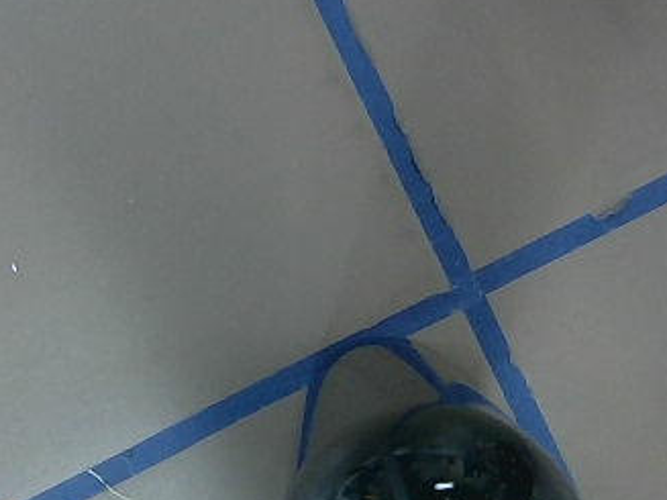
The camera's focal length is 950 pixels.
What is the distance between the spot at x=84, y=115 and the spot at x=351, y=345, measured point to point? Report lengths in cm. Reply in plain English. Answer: Measured in 3D, the distance from the spot at x=84, y=115 to the spot at x=351, y=345 is 13 centimeters.
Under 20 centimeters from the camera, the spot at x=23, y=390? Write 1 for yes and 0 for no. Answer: 0
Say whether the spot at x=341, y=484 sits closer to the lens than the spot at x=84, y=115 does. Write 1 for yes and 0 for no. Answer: 1
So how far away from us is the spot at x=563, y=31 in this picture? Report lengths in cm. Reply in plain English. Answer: The distance from the camera to the spot at x=563, y=31 is 35 centimeters.
